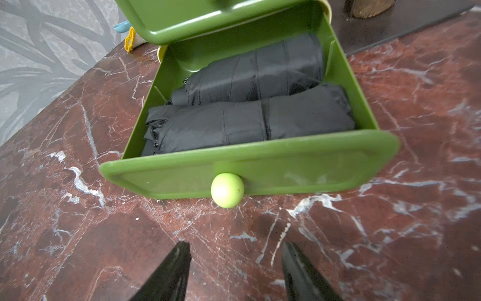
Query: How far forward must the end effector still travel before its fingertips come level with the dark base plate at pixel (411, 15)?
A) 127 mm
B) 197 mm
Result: B
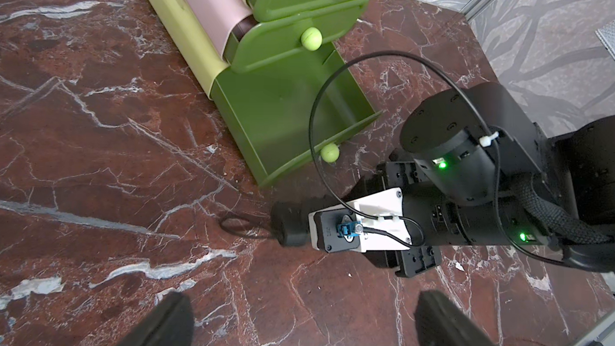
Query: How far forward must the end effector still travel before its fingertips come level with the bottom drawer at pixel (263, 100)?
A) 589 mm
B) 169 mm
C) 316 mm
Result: C
